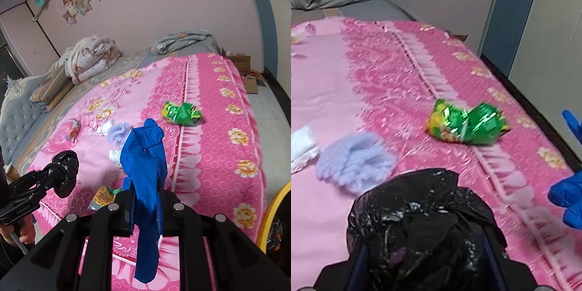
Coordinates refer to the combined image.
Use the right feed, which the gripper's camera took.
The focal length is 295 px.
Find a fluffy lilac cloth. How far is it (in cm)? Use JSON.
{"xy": [355, 162], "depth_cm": 27.2}
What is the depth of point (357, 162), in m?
0.272
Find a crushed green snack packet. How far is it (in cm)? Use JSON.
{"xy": [465, 123], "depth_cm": 37.4}
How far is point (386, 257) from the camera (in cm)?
9.9
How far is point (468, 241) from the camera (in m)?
0.103
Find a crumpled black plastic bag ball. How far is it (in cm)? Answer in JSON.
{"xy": [424, 262], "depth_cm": 9.5}
